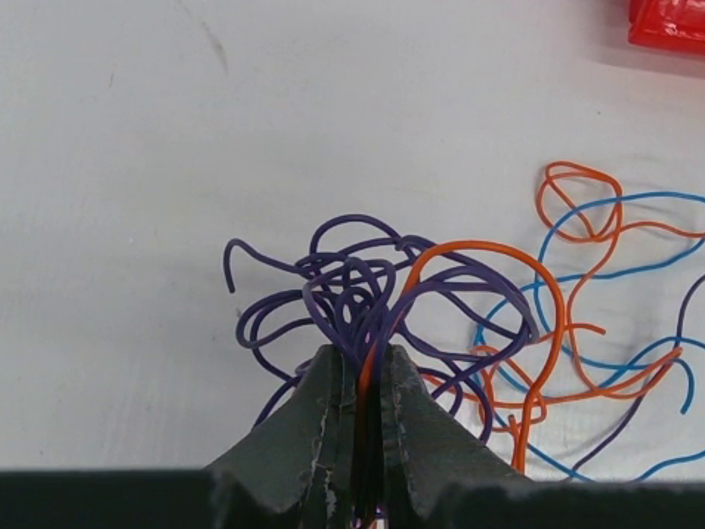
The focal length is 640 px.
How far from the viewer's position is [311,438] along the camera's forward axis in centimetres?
8.9

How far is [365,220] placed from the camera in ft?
0.88

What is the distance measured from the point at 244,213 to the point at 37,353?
98 millimetres

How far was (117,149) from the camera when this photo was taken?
27.3cm

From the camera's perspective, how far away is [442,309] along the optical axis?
26.3 centimetres

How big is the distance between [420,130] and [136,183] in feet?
0.40

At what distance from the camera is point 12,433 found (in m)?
0.25

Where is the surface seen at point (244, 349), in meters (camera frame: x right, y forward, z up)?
(-0.043, 0.257, -0.034)

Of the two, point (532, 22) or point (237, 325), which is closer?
point (237, 325)

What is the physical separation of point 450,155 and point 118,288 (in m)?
0.15

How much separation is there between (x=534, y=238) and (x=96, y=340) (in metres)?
0.18

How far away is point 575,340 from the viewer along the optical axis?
0.858 ft

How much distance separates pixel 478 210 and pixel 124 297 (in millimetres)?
149

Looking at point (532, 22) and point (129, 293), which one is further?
point (532, 22)

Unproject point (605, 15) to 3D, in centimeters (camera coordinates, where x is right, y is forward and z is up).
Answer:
(11.7, 29.4, 11.5)

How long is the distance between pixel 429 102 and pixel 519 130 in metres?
0.04

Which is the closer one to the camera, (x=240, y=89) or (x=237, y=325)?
(x=237, y=325)

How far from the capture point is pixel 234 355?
25.6cm

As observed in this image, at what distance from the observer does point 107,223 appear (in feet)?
0.87

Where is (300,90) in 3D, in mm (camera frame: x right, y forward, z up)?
(-22, 281, 75)

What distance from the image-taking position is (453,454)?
0.08 meters
